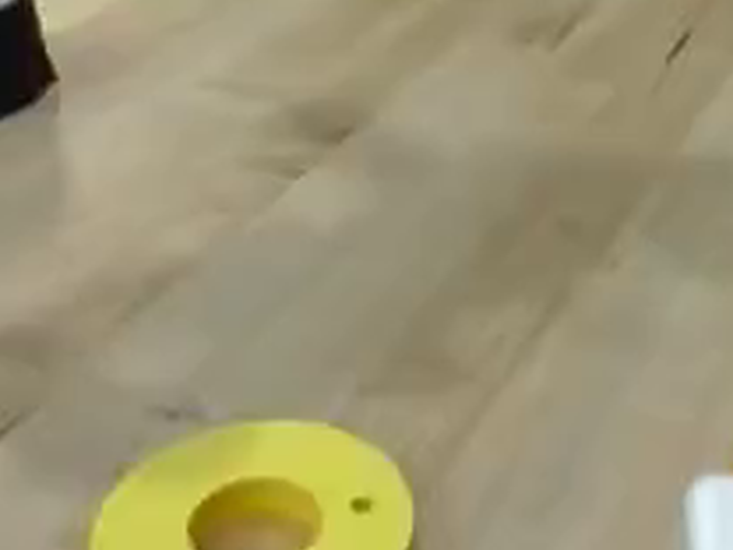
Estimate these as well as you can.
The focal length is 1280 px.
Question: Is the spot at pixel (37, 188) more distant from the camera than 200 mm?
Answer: Yes.

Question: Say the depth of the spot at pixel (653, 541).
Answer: ~38.0 cm.

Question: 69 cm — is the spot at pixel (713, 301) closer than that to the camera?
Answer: Yes.

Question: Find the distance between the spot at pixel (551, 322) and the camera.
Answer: ~47.6 cm.

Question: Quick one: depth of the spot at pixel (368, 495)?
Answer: ~38.2 cm.

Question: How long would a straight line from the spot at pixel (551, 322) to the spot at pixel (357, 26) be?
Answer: ~28.1 cm.

